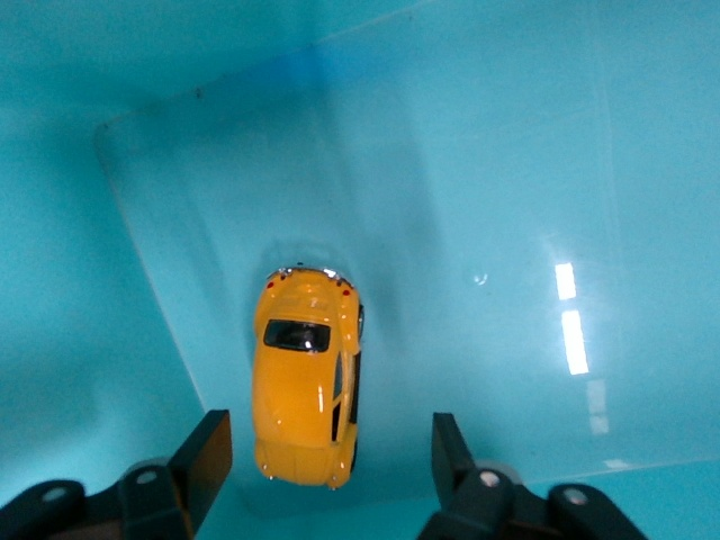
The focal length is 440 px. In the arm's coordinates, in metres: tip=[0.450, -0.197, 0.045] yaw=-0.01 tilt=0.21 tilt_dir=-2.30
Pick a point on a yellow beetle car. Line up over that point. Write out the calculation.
Yellow beetle car: pixel (308, 315)
Spot straight below the gripper: (339, 412)
Gap right in the picture ≈ -0.012 m
Gap up in the picture ≈ 0.039 m
Picture right, in the arm's axes = (cos(yaw), sin(yaw)) = (cos(-0.01), sin(-0.01)) = (1.000, -0.010)
Picture up, in the arm's axes = (-sin(yaw), cos(yaw)) = (0.010, 1.000)
Move = gap right × picture right + gap up × picture up = -0.012 × (1.000, -0.010) + 0.039 × (0.010, 1.000) = (-0.012, 0.039) m
Goal = tip + move = (0.450, -0.197) + (-0.012, 0.039) = (0.438, -0.158) m
Distance to move = √((-0.012)² + 0.039²) = 0.041 m
Lined up before the move (within 0.02 m)? 0.041 ≥ 0.02, so no
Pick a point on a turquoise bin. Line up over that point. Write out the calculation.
Turquoise bin: pixel (501, 163)
Spot straight below the gripper: (339, 412)
Gap right in the picture ≈ 0.062 m
Gap up in the picture ≈ 0.096 m
Picture right, in the arm's axes = (cos(yaw), sin(yaw)) = (cos(-0.01), sin(-0.01)) = (1.000, -0.010)
Picture up, in the arm's axes = (-sin(yaw), cos(yaw)) = (0.010, 1.000)
Move = gap right × picture right + gap up × picture up = 0.062 × (1.000, -0.010) + 0.096 × (0.010, 1.000) = (0.063, 0.095) m
Goal = tip + move = (0.450, -0.197) + (0.063, 0.095) = (0.513, -0.102) m
Distance to move = √(0.063² + 0.095²) = 0.114 m
Lined up before the move (within 0.02 m)? 0.114 ≥ 0.02, so no
